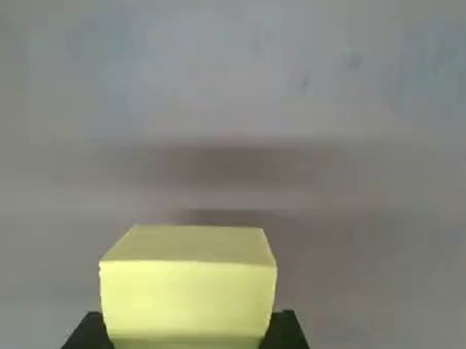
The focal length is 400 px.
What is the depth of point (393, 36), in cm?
24.6
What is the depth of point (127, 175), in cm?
27.0
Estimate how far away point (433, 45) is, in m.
0.247
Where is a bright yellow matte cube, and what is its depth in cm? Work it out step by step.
Position in the image: (187, 290)
Opposite edges: (105, 320), (267, 326)
Span in the image = sqrt((267 - 105)^2 + (326 - 320)^2) = 162 px
True span: about 5.1 cm
Distance = focal length * true span / span in the image = 400 * 5.1 / 162 = 12.6 cm
